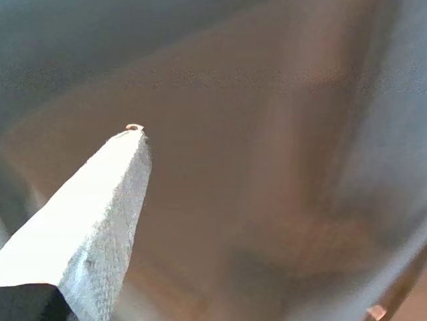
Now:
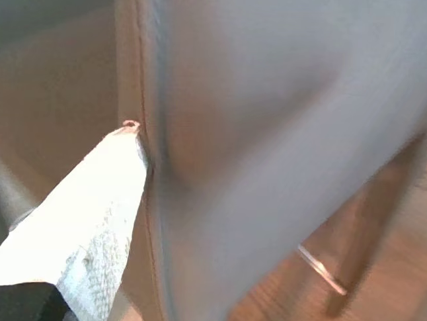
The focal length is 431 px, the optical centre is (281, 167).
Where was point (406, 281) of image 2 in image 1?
out of view
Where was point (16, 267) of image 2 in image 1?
on the gripper
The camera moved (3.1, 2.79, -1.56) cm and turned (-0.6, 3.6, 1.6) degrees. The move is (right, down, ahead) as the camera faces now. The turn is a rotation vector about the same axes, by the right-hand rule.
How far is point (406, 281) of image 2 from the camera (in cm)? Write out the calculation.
Same point in image 1: out of view, so can't triangulate
Depth by eye ≈ 93.0 cm
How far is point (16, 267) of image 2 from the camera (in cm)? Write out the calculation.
Same point in image 1: it moves with the camera, so can't triangulate
Depth by eye ≈ 8.0 cm
